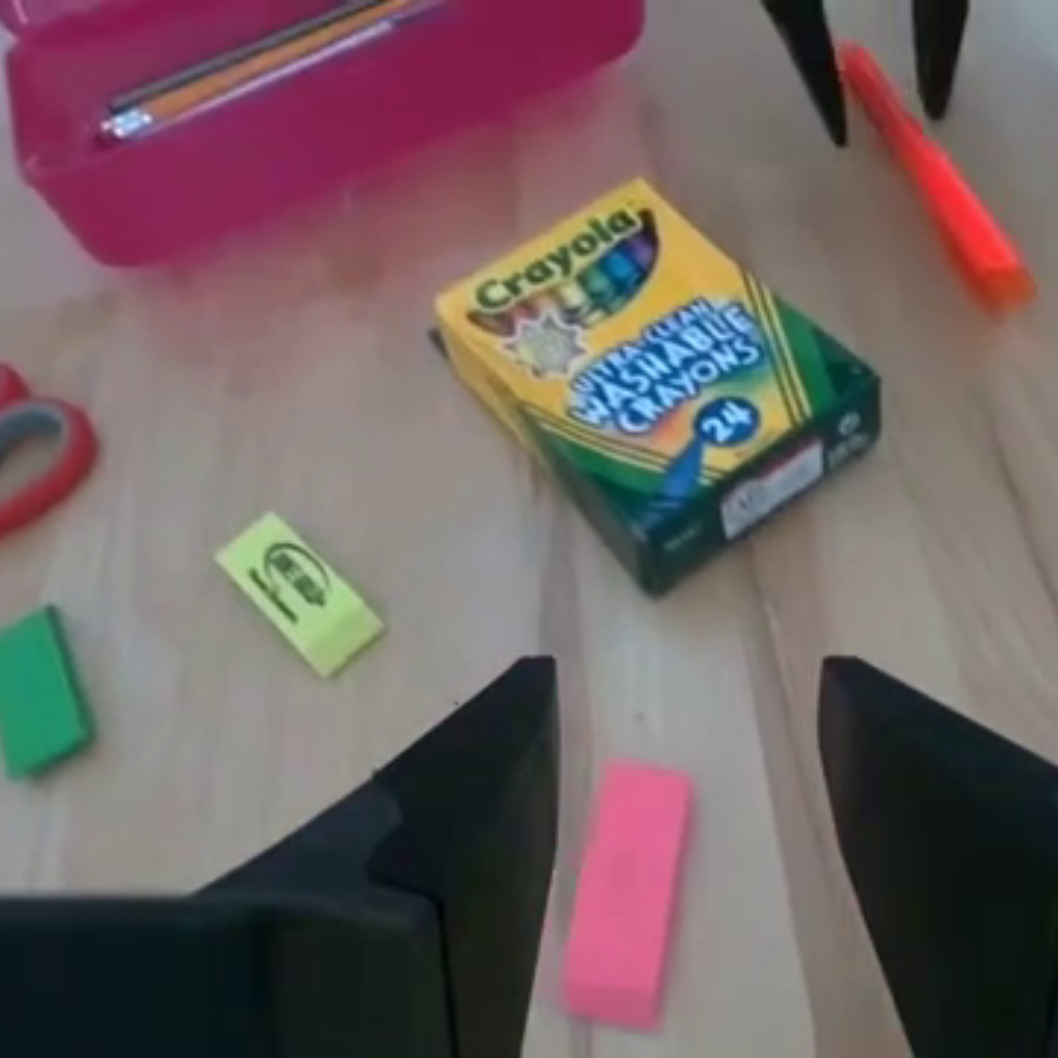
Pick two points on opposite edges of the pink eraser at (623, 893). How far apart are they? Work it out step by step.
True span ~ 2.0 cm
Endpoints: (579, 887), (675, 902)
Span in pixels = sqrt((675 - 579)**2 + (902 - 887)**2) = 97 px
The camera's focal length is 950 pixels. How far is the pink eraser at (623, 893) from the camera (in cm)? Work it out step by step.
Depth = focal length * true span / span in pixels = 950 * 2.0 / 97 = 19.6 cm
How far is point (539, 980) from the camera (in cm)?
18.9
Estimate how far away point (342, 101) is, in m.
0.29
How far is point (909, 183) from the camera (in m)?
0.30
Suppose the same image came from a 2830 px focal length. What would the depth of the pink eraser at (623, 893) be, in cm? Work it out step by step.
Depth = focal length * true span / span in pixels = 2830 * 2.0 / 97 = 58.4 cm
